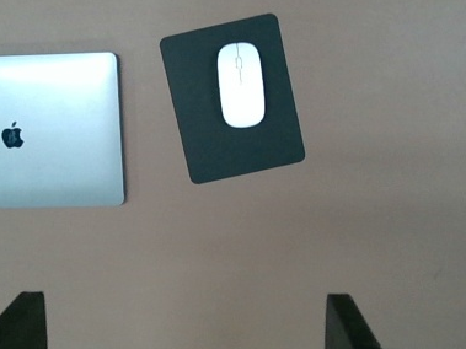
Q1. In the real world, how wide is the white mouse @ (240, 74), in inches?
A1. ~2.3 in

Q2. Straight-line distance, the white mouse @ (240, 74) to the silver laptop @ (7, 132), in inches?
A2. ~13.0 in

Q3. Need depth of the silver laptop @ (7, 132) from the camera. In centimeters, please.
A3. ~65.9 cm

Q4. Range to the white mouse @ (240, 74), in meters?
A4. ~0.642 m

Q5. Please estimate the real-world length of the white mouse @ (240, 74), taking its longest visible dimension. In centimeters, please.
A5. ~11.3 cm

